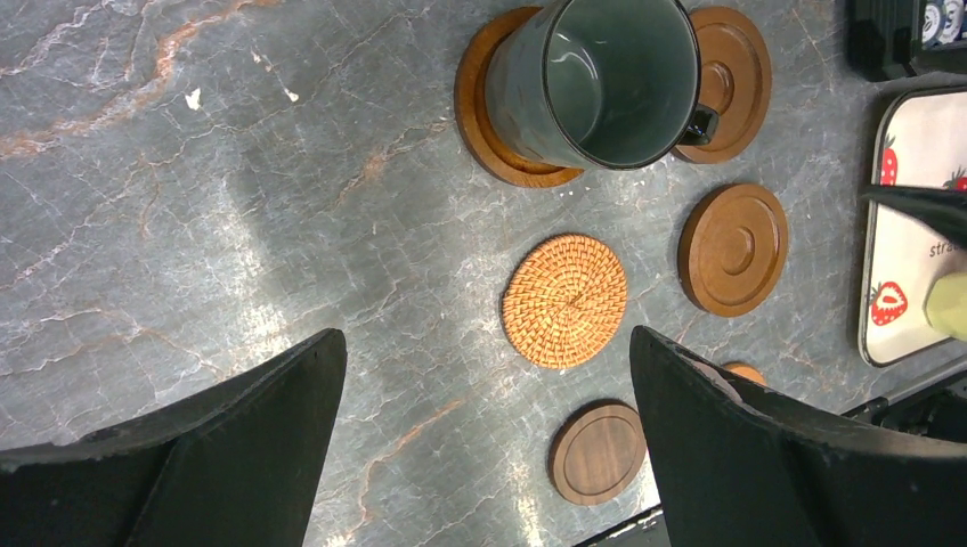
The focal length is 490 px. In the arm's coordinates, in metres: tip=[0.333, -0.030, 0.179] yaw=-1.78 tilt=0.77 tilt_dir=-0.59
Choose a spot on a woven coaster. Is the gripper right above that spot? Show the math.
Woven coaster: pixel (566, 296)
Going straight down, the gripper lands at: (392, 260)
Offset right in the image ≈ 0.120 m
Offset up in the image ≈ -0.033 m
Image right, in the arm's axes = (cos(yaw), sin(yaw)) = (cos(-1.78), sin(-1.78)) = (-0.208, -0.978)
Image up, in the arm's axes = (-sin(yaw), cos(yaw)) = (0.978, -0.208)
Move = offset right * image right + offset up * image up = 0.120 * (-0.208, -0.978) + (-0.033) * (0.978, -0.208) = (-0.057, -0.110) m
Target = tip + move = (0.333, -0.030) + (-0.057, -0.110) = (0.276, -0.140) m
Length of the move = sqrt((-0.057)^2 + (-0.110)^2) = 0.124 m
Lined up (within 0.02 m)? 0.124 >= 0.02, so no
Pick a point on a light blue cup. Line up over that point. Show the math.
Light blue cup: pixel (595, 68)
Going straight down, the gripper lands at: (392, 260)
Offset right in the image ≈ 0.128 m
Offset up in the image ≈ 0.118 m
Image right, in the arm's axes = (cos(yaw), sin(yaw)) = (cos(-1.78), sin(-1.78)) = (-0.208, -0.978)
Image up, in the arm's axes = (-sin(yaw), cos(yaw)) = (0.978, -0.208)
Move = offset right * image right + offset up * image up = 0.128 * (-0.208, -0.978) + 0.118 * (0.978, -0.208) = (0.089, -0.150) m
Target = tip + move = (0.333, -0.030) + (0.089, -0.150) = (0.422, -0.180) m
Length of the move = sqrt(0.089^2 + (-0.150)^2) = 0.174 m
Lined up before the move (within 0.02 m)? 0.174 >= 0.02, so no
